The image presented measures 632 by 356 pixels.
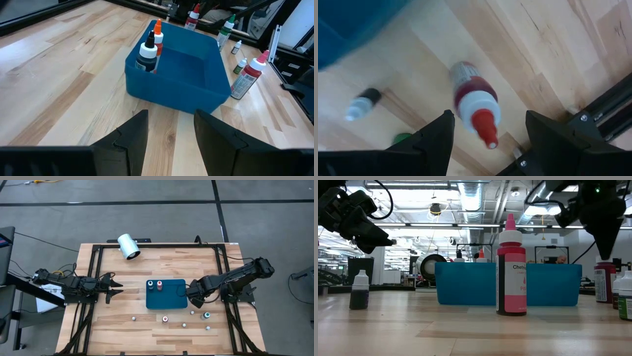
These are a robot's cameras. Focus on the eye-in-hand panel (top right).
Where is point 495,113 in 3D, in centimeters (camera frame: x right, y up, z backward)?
(1.3, -1.6, -10.6)

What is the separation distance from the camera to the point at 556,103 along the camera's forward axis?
236 mm

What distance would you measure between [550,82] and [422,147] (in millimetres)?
205

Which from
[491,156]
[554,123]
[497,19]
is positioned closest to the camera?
[554,123]

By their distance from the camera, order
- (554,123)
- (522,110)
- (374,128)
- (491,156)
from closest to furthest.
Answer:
(554,123), (374,128), (522,110), (491,156)

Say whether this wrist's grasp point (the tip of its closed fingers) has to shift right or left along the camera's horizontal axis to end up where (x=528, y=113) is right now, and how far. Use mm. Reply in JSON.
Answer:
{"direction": "right", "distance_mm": 24}

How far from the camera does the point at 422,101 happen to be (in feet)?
0.644

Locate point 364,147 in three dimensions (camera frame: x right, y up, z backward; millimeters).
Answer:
(-144, -75, -205)

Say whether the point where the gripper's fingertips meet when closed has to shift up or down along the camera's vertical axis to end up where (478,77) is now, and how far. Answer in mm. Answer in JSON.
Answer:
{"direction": "up", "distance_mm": 29}

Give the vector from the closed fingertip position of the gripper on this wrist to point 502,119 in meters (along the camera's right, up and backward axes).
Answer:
(0.028, -0.025, -0.119)

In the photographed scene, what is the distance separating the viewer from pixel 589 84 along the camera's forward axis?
23.4 cm

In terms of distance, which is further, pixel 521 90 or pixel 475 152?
pixel 475 152

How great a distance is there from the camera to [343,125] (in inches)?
7.44

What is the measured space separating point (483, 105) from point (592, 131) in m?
0.218

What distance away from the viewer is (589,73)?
22.7 centimetres

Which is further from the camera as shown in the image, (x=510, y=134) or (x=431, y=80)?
(x=510, y=134)

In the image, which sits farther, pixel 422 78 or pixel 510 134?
pixel 510 134

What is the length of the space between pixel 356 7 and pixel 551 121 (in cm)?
19.2

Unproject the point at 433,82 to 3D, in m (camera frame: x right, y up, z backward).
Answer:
(-0.051, 0.008, -0.190)

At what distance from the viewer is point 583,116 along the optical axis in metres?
0.220

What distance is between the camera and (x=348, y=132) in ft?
0.635

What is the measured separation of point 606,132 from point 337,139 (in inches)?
15.16

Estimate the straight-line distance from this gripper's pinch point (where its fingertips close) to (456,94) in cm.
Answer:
3.2

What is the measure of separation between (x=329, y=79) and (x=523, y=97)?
229 mm

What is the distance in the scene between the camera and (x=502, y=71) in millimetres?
201

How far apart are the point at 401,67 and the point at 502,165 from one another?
216 mm

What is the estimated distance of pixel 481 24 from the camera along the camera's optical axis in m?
0.176
